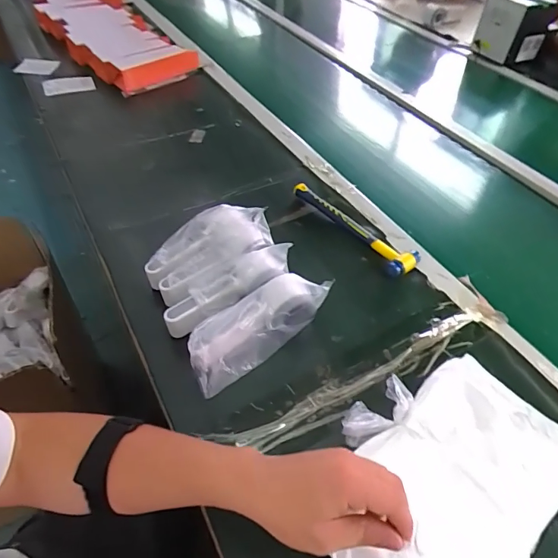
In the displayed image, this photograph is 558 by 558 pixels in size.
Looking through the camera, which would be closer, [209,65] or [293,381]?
[293,381]

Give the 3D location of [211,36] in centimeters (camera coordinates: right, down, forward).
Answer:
(-21.4, -76.8, 133.6)

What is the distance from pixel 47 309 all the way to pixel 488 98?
128.9cm

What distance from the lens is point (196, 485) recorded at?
13.25 inches

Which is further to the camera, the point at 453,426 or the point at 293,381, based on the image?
the point at 293,381

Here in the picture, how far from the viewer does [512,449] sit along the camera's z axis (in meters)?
0.396

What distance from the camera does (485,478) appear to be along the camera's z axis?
1.264ft

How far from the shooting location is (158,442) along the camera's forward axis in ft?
1.180

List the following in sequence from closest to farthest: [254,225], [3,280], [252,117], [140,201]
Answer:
1. [254,225]
2. [140,201]
3. [252,117]
4. [3,280]

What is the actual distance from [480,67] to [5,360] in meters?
1.329

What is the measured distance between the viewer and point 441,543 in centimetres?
36.0

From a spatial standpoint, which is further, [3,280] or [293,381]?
[3,280]

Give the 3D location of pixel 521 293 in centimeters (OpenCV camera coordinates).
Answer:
(61.6, 3.6, 106.4)

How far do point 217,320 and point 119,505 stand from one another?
0.696ft

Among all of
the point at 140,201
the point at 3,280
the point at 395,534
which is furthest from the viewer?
the point at 3,280

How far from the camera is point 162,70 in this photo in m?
0.990

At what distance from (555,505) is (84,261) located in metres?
1.707

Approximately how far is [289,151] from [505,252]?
24.01 inches

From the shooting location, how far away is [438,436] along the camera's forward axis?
405 millimetres

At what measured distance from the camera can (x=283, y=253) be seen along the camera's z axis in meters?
0.542

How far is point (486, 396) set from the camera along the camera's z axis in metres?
0.424

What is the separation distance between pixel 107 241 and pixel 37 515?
1.511 ft

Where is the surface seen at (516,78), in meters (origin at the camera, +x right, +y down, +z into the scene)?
(0.617, -0.520, 1.089)
